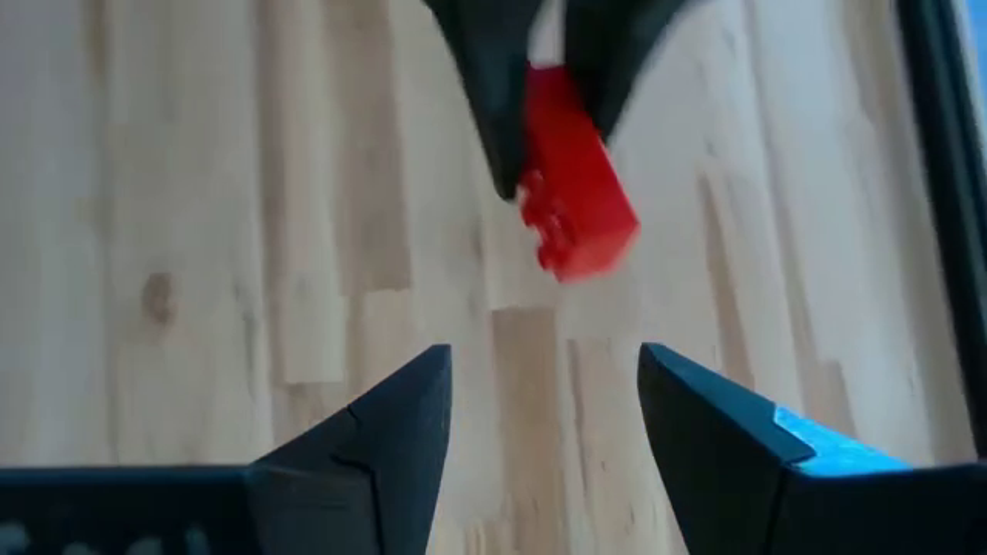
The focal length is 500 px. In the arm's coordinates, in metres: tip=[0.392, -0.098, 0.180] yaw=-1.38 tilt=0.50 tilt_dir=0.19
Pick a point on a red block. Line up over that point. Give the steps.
Red block: at (577, 210)
Going straight down, the gripper lands at: (521, 352)
Offset right in the picture ~ 0.012 m
Offset up in the picture ~ 0.045 m
Picture right, in the arm's axes = (cos(yaw), sin(yaw)) = (cos(-1.38), sin(-1.38)) = (0.190, -0.982)
Picture up, in the arm's axes = (-sin(yaw), cos(yaw)) = (0.982, 0.190)
Move = offset right * picture right + offset up * picture up = 0.012 * (0.190, -0.982) + 0.045 * (0.982, 0.190) = (0.046, -0.003) m
New position = tip + move = (0.392, -0.098) + (0.046, -0.003) = (0.438, -0.101) m
Length of the move = sqrt(0.046**2 + (-0.003)**2) = 0.046 m
Already lined up (within 0.02 m)? 0.046 >= 0.02, so no
